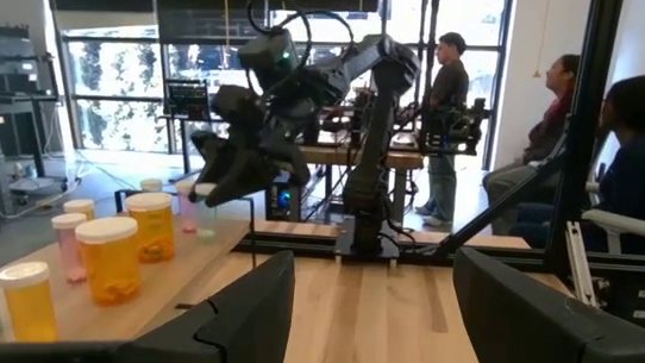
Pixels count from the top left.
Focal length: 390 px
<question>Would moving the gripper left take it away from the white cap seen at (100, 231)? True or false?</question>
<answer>False.</answer>
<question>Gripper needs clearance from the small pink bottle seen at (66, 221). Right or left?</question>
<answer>right</answer>
